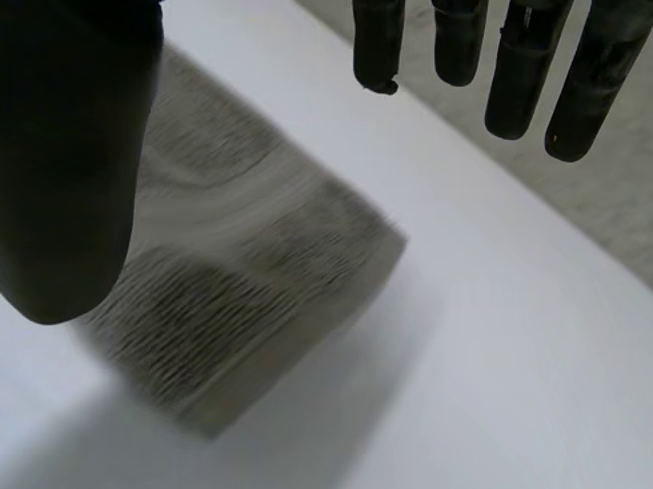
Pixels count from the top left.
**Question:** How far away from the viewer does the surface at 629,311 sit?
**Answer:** 21.2 inches.

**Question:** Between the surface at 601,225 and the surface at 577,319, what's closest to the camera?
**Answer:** The surface at 577,319.

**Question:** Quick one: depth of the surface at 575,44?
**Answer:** 21.1 inches.

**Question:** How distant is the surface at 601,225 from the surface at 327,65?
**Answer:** 14.2 inches.

